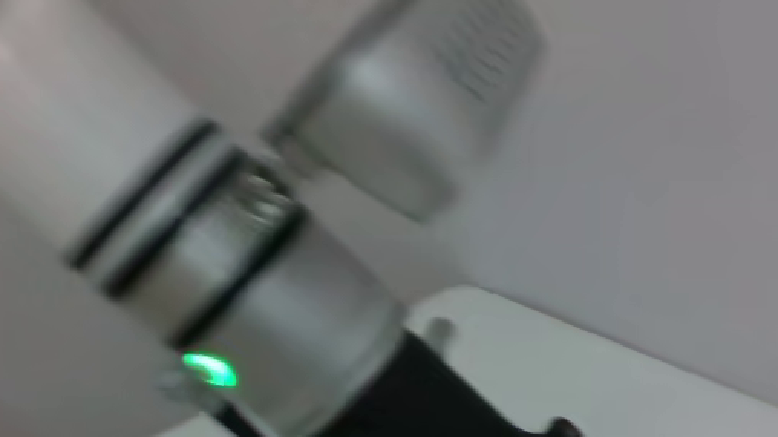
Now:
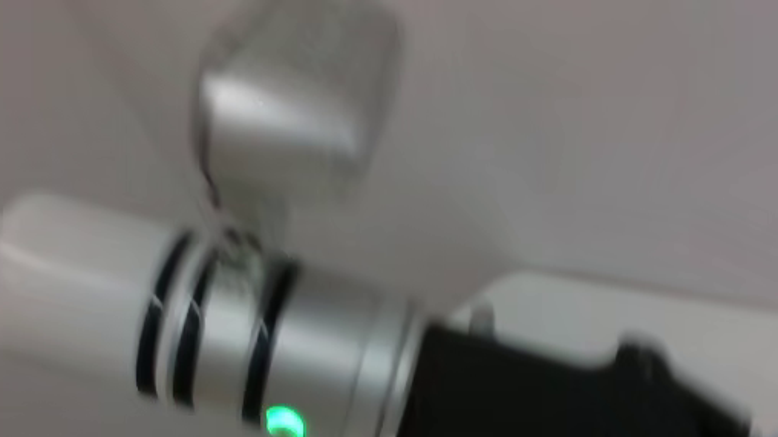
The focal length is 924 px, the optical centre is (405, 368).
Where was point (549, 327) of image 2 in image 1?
[495, 339]
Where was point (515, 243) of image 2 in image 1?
[477, 251]
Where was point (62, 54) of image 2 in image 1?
out of view
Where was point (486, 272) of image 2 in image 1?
[444, 272]
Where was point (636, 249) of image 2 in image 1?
[590, 282]
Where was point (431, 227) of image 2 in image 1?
[398, 218]
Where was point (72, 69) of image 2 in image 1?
out of view
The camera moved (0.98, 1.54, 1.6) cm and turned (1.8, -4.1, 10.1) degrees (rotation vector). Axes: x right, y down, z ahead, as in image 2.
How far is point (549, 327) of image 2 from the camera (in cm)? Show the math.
Match in image 1: (495, 339)
Lens distortion: small
Corrected for the turn = (495, 339) rotated by (-1.8, 4.1, -10.1) degrees = (558, 346)
Shift in y = 346 − 327 = 19 px
Pixels from centre = 346 − 368 = -22 px
Depth = (focal length × move down − pixels from centre × move ahead) / shift = (924 × 1.54 − (-22) × 1.6) / 19 = (1422.96 − (-35.2)) / 19 = 1458.16 / 19 = 76.7 cm
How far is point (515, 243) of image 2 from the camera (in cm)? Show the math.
Match in image 1: (477, 251)
Lens distortion: small
Corrected for the turn = (477, 251) rotated by (-1.8, 4.1, -10.1) degrees = (524, 263)
Shift in y = 263 − 243 = 20 px
Pixels from centre = 263 − 368 = -105 px
Depth = (focal length × move down − pixels from centre × move ahead) / shift = (924 × 1.54 − (-105) × 1.6) / 20 = (1422.96 − (-168)) / 20 = 1590.96 / 20 = 79.5 cm
